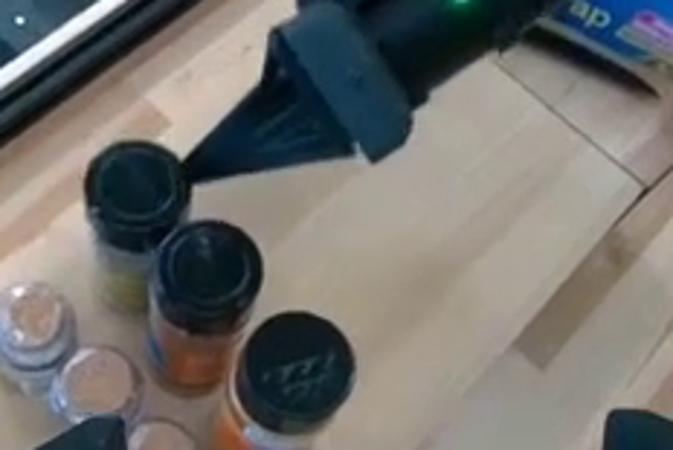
1. Can the hand, opened 2 centimetres, get around the dark-lidded jar at (x=134, y=172)?
nope
2. What distance is the dark-lidded jar at (x=134, y=172) from the camera at, in cm?
The camera sees the dark-lidded jar at (x=134, y=172) at a depth of 39.0 centimetres.
3. The dark-lidded jar at (x=134, y=172) to the orange jar at (x=297, y=370), how far, in cm?
From the dark-lidded jar at (x=134, y=172) to the orange jar at (x=297, y=370) it is 10.8 centimetres.
